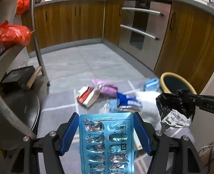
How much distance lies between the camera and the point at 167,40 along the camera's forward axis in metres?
0.558

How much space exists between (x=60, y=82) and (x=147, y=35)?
0.816m

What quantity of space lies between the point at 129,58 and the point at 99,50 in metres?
0.475

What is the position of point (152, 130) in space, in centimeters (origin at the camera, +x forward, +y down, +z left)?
(8.0, 4.1, -4.3)

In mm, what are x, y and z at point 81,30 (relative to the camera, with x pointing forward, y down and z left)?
(1241, -845, 369)

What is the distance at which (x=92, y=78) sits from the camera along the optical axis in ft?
2.713

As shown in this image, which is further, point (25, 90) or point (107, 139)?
point (25, 90)

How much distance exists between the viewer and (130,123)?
10.9cm

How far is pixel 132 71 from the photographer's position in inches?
37.56

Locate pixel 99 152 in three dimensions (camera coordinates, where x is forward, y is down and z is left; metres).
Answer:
(0.095, 0.075, 0.008)

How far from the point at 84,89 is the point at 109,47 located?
1.189 m

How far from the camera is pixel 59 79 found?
791mm

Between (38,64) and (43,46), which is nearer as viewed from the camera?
(38,64)

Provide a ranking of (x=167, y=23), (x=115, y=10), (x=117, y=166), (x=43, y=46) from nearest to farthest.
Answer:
(x=117, y=166) < (x=167, y=23) < (x=115, y=10) < (x=43, y=46)

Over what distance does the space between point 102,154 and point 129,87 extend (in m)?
0.359

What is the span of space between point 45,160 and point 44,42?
59.71 inches

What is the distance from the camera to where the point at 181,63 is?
51.0 centimetres

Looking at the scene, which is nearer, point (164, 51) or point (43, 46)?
point (164, 51)

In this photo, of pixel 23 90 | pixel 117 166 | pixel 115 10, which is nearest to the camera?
pixel 117 166

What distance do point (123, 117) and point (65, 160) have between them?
0.219 m

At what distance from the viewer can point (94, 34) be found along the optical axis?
1.390m

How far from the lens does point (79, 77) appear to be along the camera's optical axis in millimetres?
826

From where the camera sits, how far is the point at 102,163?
88 mm
